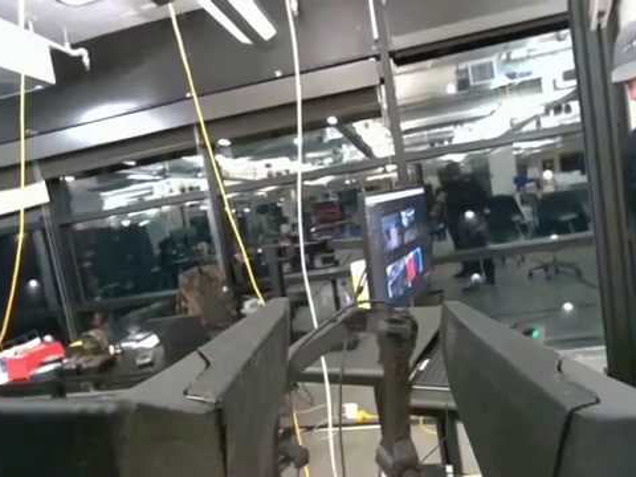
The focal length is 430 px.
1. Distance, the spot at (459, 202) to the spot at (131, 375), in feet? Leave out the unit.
8.8
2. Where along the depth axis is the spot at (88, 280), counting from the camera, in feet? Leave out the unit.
12.5
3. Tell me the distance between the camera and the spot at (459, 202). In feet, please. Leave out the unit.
11.6
